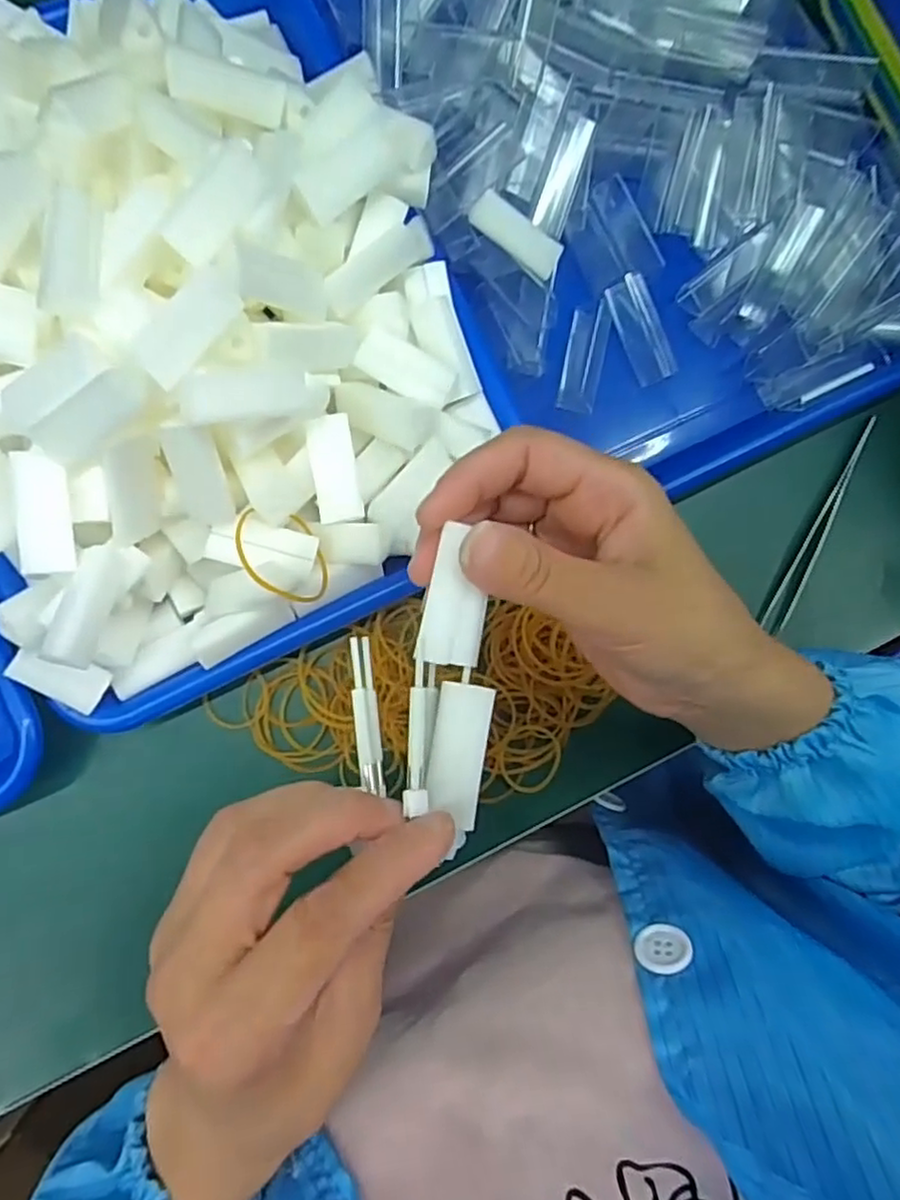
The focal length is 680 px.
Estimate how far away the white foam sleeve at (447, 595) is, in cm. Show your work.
Edges: (467, 524), (444, 666)
Physical size: about 4.6 cm
Size in pixels = sqrt((467 - 444)^2 + (666 - 524)^2) = 144 px
Distance = focal length * physical size / size in pixels = 680 * 4.6 / 144 = 21.7 cm
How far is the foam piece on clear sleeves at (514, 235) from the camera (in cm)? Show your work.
Edges: (474, 203), (556, 268)
Physical size: about 5.0 cm
Size in pixels = sqrt((556 - 474)^2 + (268 - 203)^2) = 105 px
Distance = focal length * physical size / size in pixels = 680 * 5.0 / 105 = 32.4 cm
